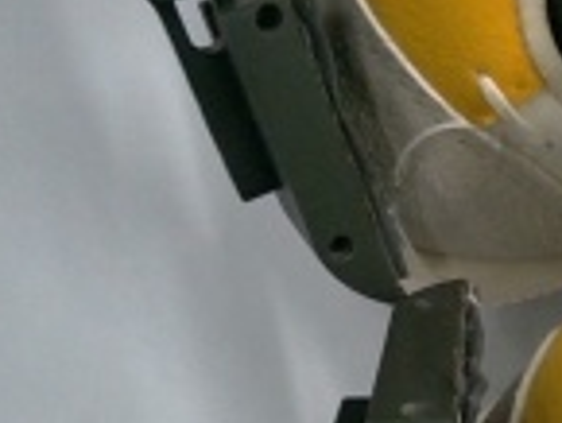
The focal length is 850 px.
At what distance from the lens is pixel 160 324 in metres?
0.167

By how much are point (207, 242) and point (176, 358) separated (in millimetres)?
25

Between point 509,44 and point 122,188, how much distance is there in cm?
10.7

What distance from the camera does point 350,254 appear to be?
10.5 cm

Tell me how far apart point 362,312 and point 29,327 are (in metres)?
0.061

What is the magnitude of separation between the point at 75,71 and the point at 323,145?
0.364 ft

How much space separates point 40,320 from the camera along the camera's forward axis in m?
0.169

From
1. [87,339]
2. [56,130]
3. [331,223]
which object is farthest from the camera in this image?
[56,130]

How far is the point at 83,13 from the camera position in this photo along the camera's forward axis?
206mm

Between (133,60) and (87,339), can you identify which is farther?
(133,60)

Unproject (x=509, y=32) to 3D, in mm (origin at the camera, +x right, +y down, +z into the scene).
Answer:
(25, -20, 91)

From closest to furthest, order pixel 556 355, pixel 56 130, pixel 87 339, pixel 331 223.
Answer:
pixel 556 355
pixel 331 223
pixel 87 339
pixel 56 130

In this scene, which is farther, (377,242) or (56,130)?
(56,130)

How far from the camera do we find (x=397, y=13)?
0.315 ft

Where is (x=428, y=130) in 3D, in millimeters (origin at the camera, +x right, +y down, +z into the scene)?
(18, -10, 102)

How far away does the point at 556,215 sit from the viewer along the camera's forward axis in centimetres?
10.3

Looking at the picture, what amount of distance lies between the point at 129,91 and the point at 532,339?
0.100 meters

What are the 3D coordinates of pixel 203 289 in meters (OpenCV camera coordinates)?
(-0.014, 0.015, 0.170)

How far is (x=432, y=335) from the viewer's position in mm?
87

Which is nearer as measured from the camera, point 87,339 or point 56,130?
point 87,339

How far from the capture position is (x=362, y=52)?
0.102 m

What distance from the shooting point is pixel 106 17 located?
0.205m
